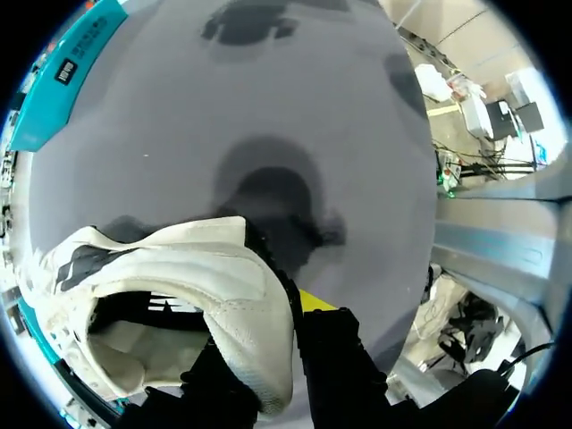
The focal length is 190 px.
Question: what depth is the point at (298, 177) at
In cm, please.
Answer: About 17.9 centimeters from the camera.

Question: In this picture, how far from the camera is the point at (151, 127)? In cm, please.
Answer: I'd estimate 16.1 centimeters.

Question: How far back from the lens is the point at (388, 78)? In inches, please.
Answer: About 6.9 inches.

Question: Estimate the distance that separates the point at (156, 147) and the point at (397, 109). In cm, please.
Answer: That's roughly 29.3 centimeters.

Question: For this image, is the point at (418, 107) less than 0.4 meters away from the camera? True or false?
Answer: True

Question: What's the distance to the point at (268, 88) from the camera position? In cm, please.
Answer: 16.8 centimeters or so.

